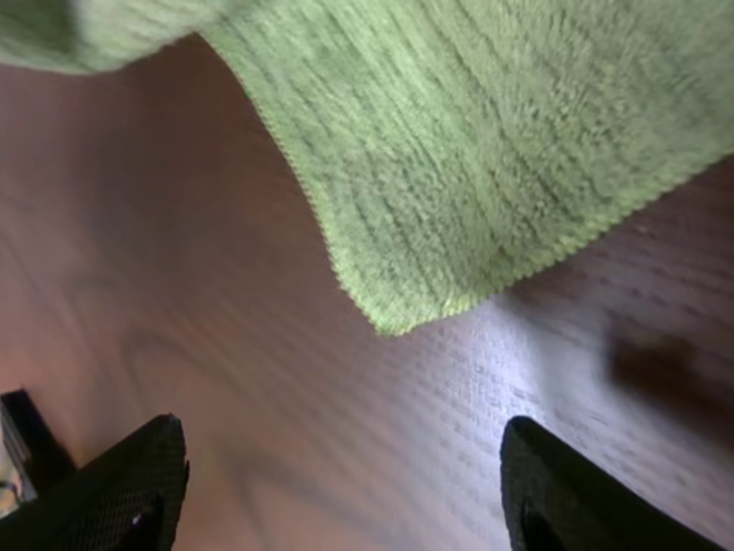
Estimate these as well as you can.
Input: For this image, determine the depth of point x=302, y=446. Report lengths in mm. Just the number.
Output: 184
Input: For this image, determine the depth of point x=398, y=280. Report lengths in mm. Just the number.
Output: 138
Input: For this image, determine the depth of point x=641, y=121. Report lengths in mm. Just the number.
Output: 95
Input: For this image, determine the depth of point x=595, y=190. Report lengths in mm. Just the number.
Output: 102
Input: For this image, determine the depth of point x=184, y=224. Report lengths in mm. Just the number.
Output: 216
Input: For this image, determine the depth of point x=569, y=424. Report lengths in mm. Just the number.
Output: 115
